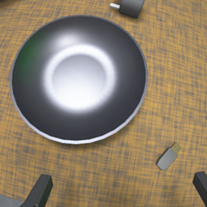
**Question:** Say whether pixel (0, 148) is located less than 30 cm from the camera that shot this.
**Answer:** Yep.

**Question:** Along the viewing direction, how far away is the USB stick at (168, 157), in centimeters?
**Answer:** ~20.3 cm.

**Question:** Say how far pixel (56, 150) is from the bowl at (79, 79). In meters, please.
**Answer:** ~0.096 m.

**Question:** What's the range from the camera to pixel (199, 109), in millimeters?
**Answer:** ~230 mm.

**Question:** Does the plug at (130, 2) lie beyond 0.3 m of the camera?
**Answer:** Nope.

